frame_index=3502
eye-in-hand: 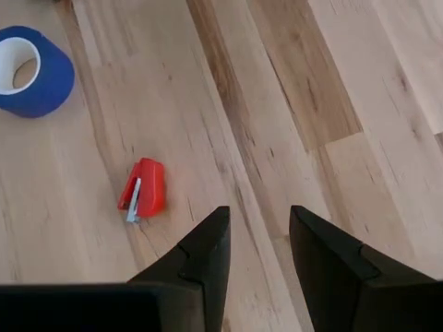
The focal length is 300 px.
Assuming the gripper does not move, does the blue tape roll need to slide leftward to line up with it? no
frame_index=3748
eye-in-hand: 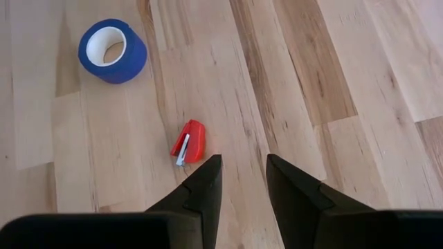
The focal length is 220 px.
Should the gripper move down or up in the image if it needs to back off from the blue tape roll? down
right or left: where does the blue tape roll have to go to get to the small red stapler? right
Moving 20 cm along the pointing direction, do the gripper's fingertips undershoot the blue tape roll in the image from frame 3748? no
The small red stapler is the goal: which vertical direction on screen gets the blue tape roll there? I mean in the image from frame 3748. down
